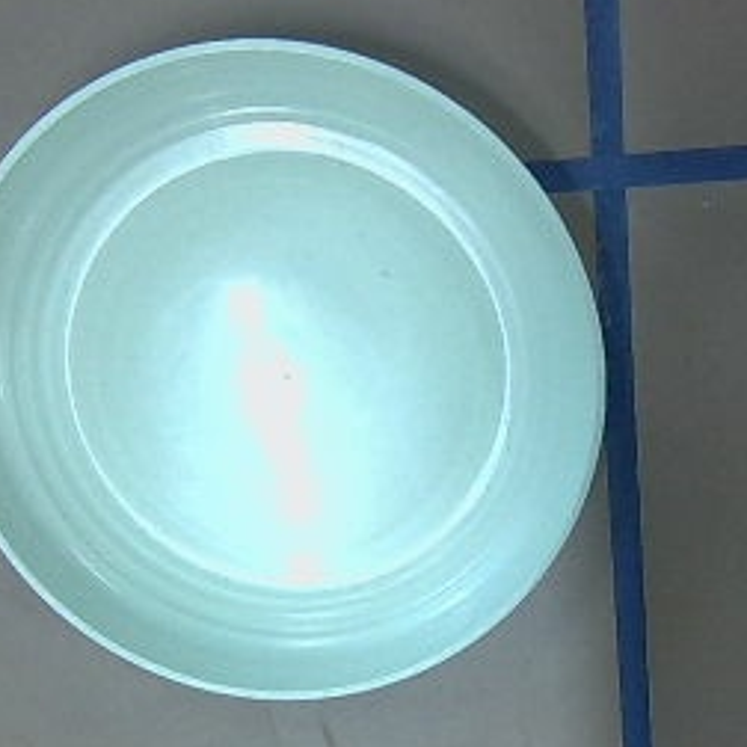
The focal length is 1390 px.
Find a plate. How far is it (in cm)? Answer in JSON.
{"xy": [271, 360], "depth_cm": 42.2}
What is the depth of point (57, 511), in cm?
42.5
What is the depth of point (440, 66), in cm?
40.6
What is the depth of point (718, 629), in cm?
45.4
